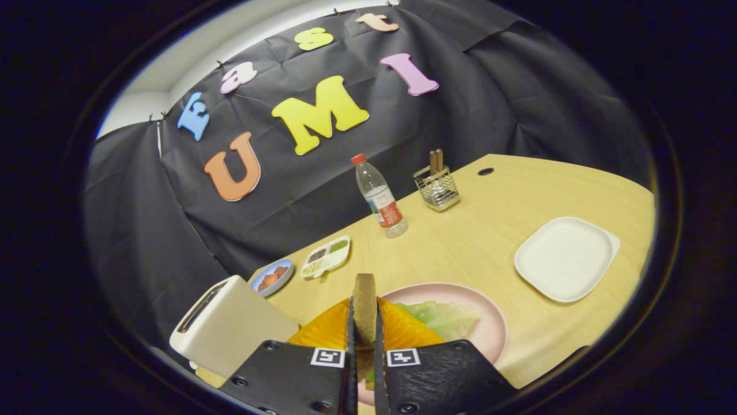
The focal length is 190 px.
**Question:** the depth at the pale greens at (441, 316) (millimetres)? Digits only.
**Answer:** 168

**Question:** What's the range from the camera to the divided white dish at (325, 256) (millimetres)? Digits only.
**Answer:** 513

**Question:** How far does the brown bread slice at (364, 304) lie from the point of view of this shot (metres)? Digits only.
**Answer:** 0.116

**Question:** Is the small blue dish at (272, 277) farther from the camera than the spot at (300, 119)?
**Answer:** nope

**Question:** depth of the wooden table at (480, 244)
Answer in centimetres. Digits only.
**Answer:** 27.7

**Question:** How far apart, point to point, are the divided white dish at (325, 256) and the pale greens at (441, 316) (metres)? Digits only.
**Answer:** 0.399

